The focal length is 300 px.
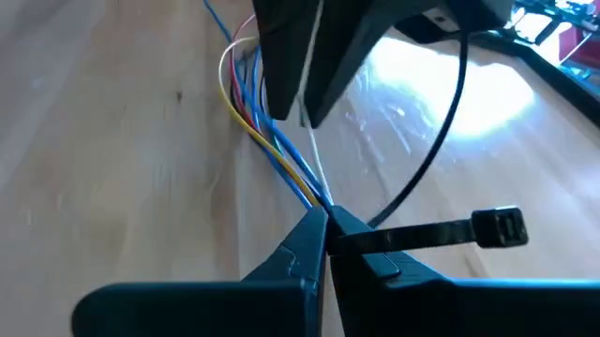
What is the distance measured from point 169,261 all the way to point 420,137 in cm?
18.9

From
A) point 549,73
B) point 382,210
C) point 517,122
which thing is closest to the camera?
point 382,210

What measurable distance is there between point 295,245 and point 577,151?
1.211 ft

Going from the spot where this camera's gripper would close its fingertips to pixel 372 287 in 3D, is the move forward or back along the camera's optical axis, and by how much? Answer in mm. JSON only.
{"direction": "back", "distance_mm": 48}

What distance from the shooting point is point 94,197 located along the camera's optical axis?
0.396 feet

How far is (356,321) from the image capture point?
71 millimetres

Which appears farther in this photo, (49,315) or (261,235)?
(261,235)

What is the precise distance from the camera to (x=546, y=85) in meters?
0.423

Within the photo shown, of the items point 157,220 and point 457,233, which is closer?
point 457,233

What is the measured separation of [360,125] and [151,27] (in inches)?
6.37

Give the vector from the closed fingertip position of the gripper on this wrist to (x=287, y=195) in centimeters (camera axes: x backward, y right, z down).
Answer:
(-4.3, -1.7, -0.5)

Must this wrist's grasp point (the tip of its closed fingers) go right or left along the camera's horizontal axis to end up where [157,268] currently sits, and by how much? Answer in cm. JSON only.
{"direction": "left", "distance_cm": 6.4}

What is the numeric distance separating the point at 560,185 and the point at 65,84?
1.158 ft

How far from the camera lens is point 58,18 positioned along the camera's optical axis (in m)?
0.185

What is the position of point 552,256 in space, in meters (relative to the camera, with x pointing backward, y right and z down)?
(-0.187, 0.157, 0.054)

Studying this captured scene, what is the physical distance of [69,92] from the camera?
0.151 metres

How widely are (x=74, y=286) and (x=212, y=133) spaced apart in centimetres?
9.1

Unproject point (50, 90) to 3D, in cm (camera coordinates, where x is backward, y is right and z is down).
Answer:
(-14.8, -12.4, -3.9)

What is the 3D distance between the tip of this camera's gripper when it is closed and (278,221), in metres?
0.038

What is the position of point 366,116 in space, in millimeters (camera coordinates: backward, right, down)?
(-222, 48, -39)

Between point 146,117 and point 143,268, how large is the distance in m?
0.081

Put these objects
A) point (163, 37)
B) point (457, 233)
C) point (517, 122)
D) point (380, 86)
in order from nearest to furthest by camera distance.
1. point (457, 233)
2. point (163, 37)
3. point (380, 86)
4. point (517, 122)

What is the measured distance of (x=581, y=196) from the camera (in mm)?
248

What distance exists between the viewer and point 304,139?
183mm

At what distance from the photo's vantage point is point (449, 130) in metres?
0.249

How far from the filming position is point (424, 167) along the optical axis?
20.2 cm

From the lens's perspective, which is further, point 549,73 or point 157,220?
point 549,73
